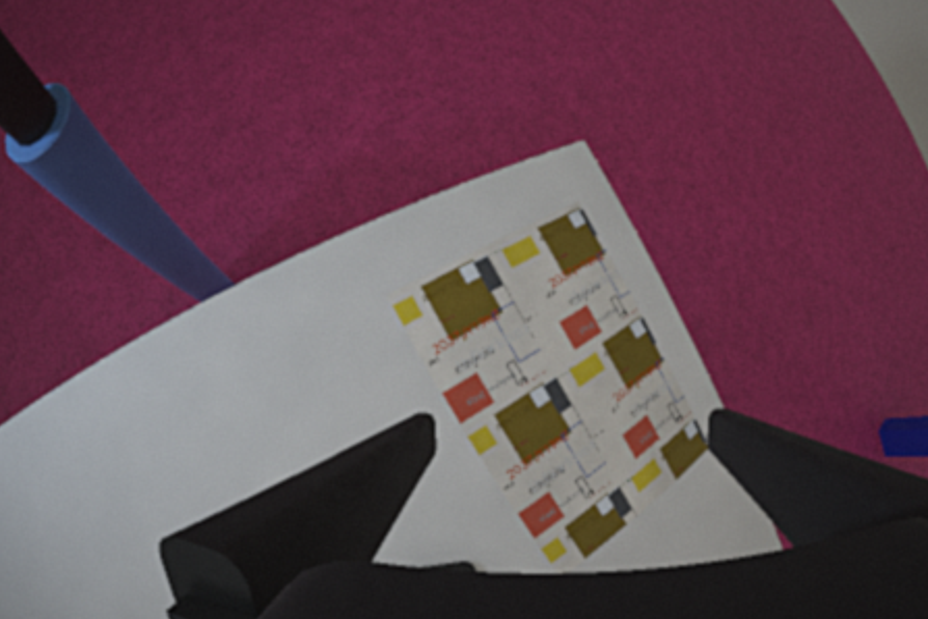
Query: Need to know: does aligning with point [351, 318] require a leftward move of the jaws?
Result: yes
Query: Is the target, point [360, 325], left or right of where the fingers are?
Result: left
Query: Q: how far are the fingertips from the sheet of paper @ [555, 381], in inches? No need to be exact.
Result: 10
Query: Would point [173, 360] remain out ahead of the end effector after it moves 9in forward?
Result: no
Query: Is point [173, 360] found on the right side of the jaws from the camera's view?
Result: no
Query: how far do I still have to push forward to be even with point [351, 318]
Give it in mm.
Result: 204
